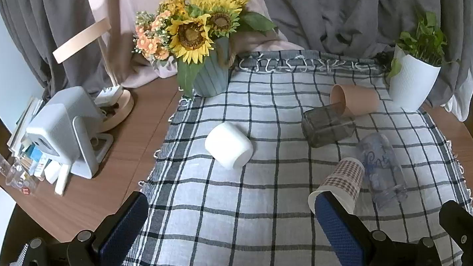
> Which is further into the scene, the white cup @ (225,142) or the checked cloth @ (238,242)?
The white cup
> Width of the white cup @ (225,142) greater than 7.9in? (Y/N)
N
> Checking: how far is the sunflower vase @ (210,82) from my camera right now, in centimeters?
Roughly 49.9cm
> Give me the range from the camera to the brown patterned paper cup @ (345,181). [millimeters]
Roughly 246mm
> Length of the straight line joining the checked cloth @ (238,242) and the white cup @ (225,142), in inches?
Roughly 6.4in
